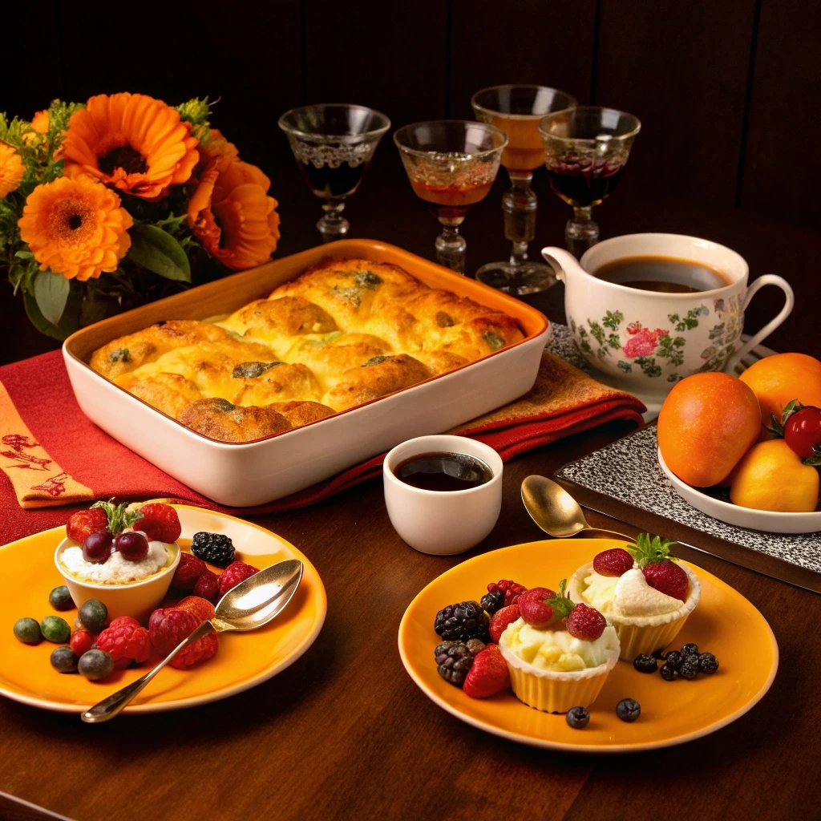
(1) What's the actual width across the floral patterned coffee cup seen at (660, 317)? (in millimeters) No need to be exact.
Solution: 104 millimeters
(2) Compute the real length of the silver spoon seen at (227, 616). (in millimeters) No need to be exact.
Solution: 140 millimeters
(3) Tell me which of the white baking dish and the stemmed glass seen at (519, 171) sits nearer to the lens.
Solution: The white baking dish
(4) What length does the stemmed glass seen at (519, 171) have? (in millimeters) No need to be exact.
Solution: 160 millimeters
